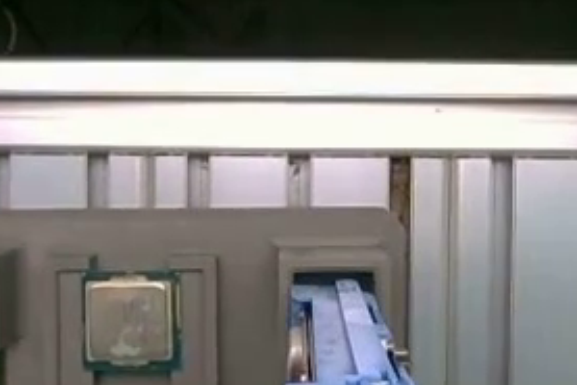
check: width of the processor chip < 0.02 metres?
No.

